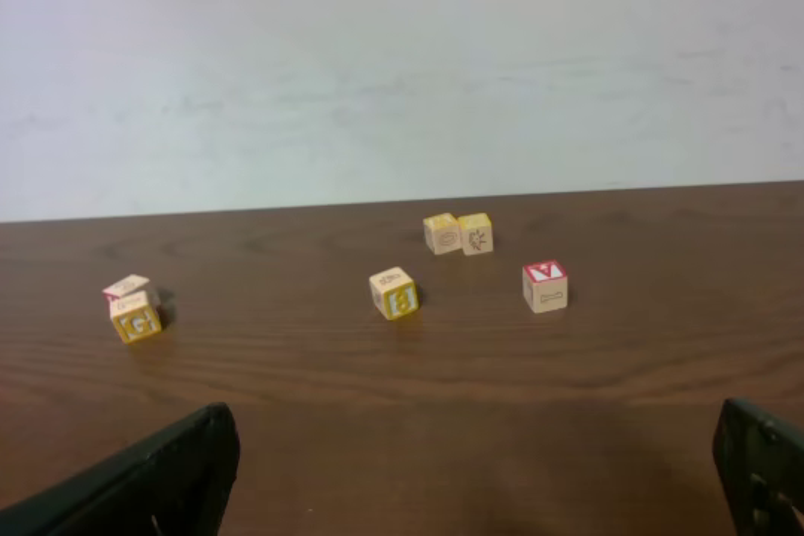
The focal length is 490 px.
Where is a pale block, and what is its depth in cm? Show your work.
Location: (134, 317)
Endpoints: (126, 297), (142, 337)
Apparent size = sqrt((142 - 126)^2 + (337 - 297)^2) = 43 px
True size: about 3.7 cm
Depth = focal length * true size / apparent size = 490 * 3.7 / 43 = 42.2 cm
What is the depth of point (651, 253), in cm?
45.8
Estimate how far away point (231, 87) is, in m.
0.574
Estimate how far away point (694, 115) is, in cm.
53.7
